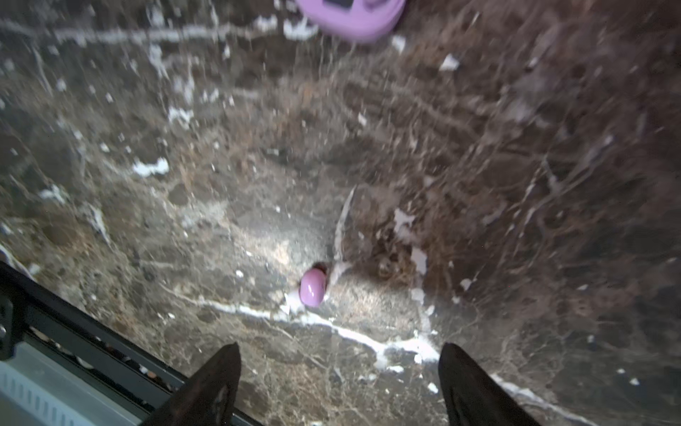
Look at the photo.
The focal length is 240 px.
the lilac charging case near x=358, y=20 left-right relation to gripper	right
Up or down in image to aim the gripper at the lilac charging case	up
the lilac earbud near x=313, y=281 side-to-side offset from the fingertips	left by 1.3 cm
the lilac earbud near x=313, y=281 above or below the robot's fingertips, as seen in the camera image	above
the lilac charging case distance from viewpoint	11.5 cm
